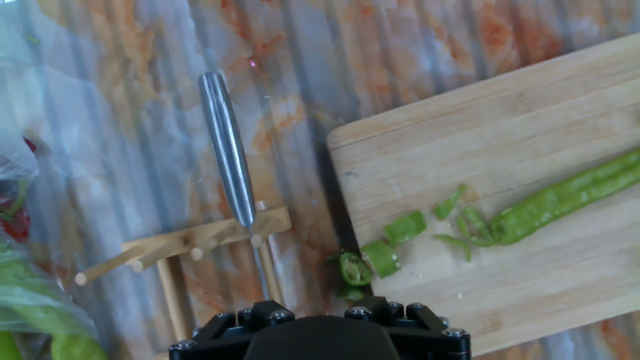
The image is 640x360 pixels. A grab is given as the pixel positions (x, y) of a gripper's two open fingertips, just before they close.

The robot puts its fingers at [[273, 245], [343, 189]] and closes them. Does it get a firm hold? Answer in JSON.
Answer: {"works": false, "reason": "finger_hits_object"}

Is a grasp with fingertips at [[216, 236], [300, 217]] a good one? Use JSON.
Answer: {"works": false, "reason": "off_balance"}

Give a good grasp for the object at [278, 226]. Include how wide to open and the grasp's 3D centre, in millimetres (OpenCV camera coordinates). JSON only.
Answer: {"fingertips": [[214, 170], [265, 152]], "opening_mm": 44, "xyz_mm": [-68, -20, 361]}

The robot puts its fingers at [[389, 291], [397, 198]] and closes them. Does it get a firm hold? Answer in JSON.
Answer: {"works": true}

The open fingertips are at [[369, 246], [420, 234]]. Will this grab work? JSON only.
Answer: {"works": false, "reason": "too_narrow"}

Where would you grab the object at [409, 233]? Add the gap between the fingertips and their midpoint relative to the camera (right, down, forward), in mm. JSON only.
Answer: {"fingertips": [[373, 218], [411, 256]], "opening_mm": 48, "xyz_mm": [61, 46, 404]}

